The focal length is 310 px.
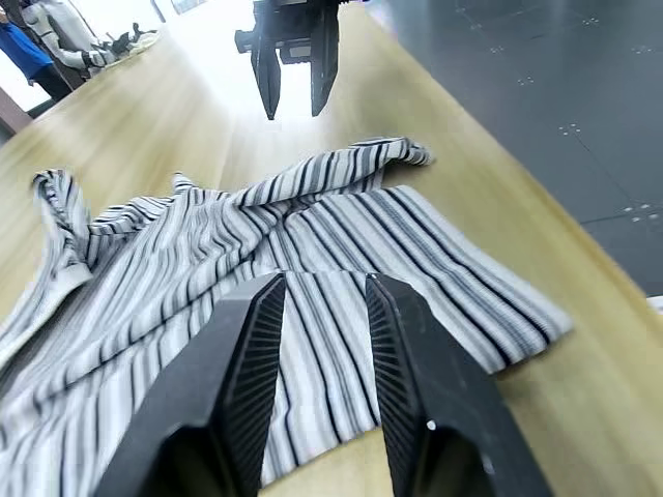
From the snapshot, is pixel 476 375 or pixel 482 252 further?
pixel 482 252

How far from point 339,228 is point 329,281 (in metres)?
0.041

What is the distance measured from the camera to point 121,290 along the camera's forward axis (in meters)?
0.243

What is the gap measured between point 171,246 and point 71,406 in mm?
127

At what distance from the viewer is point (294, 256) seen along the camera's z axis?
20.9 cm

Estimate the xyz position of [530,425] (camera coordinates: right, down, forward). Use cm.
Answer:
(7.5, 6.0, 11.9)

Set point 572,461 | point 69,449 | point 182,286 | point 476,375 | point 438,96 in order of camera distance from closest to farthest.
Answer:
point 476,375, point 572,461, point 69,449, point 182,286, point 438,96

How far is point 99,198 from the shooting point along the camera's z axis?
1.336 feet

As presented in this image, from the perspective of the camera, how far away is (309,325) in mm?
173

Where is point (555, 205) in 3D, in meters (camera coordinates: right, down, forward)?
(0.131, -0.036, 0.185)

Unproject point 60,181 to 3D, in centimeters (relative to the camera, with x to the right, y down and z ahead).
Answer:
(-24.9, -7.7, 28.5)

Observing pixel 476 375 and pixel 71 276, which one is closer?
pixel 476 375

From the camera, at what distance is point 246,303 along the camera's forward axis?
75mm

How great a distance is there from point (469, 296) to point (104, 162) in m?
0.586

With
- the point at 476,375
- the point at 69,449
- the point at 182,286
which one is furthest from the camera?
the point at 182,286

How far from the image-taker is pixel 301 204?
0.242 meters

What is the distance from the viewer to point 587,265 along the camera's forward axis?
0.154m

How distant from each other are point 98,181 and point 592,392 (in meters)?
0.571

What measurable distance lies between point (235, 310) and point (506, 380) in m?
0.117

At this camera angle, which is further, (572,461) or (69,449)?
(69,449)

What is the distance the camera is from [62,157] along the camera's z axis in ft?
1.986

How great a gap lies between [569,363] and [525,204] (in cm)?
10.1

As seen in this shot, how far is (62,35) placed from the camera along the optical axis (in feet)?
4.595
